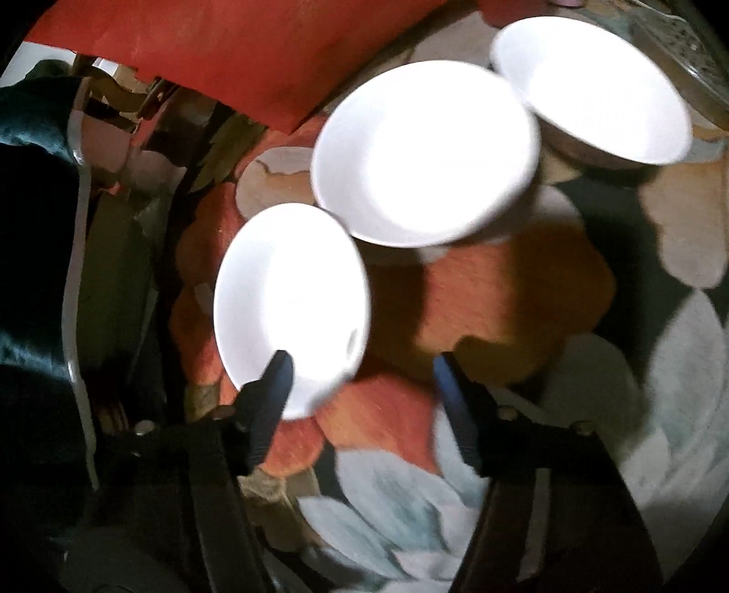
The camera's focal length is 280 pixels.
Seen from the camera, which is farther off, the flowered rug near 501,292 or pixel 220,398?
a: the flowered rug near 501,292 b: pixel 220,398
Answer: b
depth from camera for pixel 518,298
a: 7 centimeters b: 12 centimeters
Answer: b
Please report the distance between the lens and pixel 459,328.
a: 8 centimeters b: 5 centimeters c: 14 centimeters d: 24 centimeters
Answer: c
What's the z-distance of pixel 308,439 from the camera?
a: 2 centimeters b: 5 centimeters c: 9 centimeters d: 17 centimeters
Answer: d
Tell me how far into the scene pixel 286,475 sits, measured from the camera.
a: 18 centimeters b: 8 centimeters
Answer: a
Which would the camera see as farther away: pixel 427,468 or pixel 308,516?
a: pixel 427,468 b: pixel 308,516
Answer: b
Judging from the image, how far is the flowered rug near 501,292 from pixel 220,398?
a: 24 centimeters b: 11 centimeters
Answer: a
